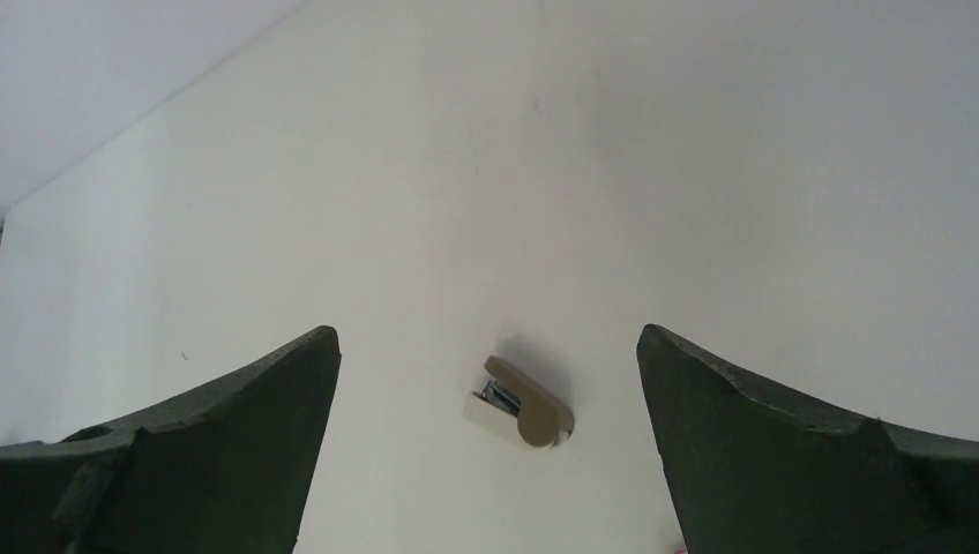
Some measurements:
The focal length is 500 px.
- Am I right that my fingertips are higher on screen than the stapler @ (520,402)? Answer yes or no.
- Yes
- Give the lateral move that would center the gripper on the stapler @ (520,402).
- Right 0.018 m
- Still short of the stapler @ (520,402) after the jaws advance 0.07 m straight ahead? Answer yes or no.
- No
